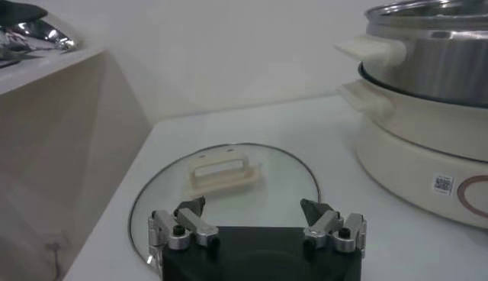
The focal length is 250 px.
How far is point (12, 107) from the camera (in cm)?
64.0
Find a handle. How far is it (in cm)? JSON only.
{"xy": [375, 50], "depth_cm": 25.6}
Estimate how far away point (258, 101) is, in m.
0.656
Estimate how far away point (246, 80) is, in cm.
63.0
